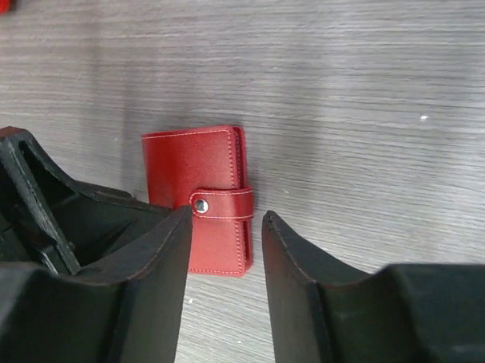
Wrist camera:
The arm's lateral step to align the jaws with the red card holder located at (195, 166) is 2 cm left.
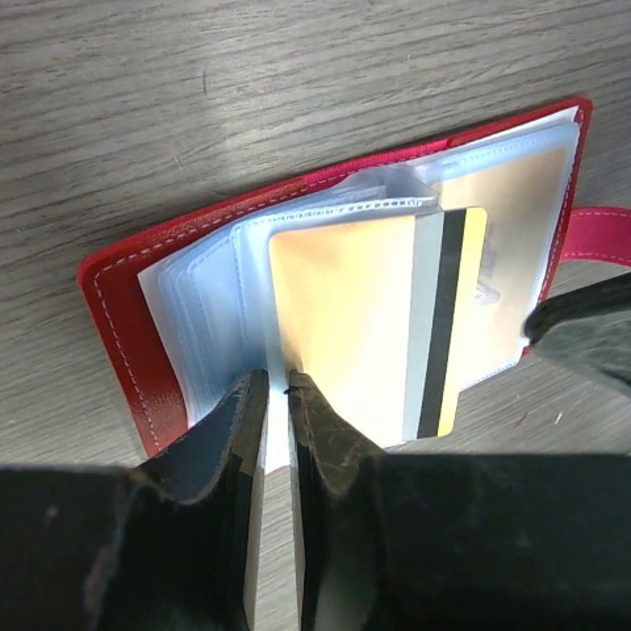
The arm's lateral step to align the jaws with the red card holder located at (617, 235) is 12 cm right.
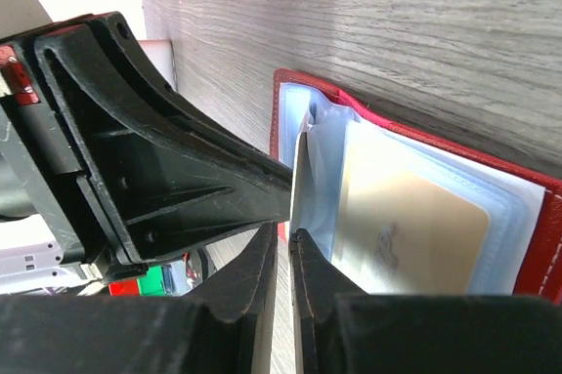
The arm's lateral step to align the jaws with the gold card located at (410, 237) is 4 cm right.
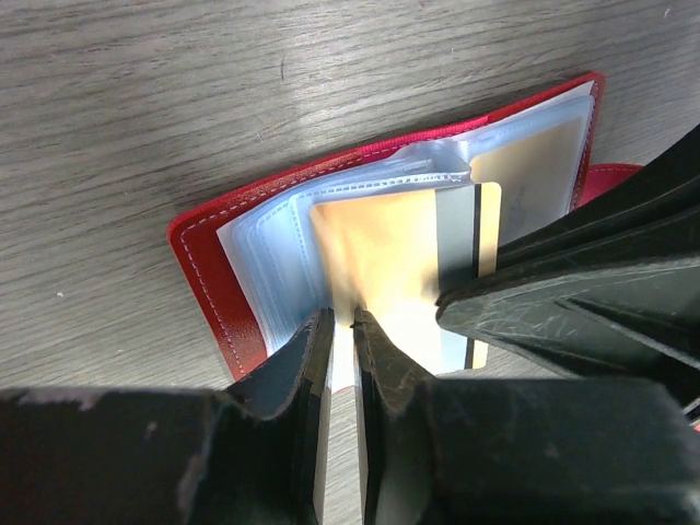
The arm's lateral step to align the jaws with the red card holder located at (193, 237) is 4 cm left.
